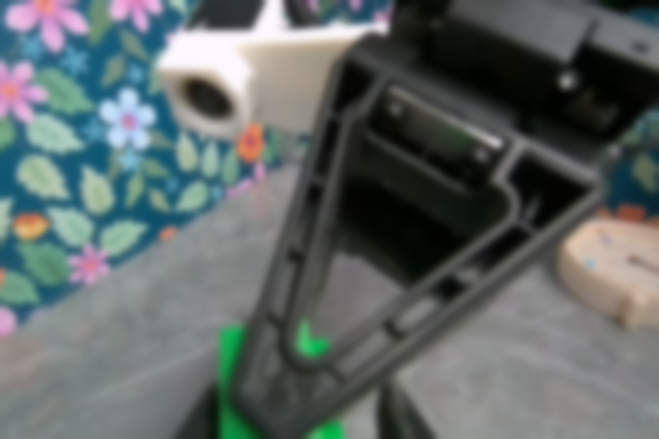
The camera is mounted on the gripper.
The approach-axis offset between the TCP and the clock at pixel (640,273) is 9.0 inches.
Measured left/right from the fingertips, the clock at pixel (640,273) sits 13.5 inches to the right.
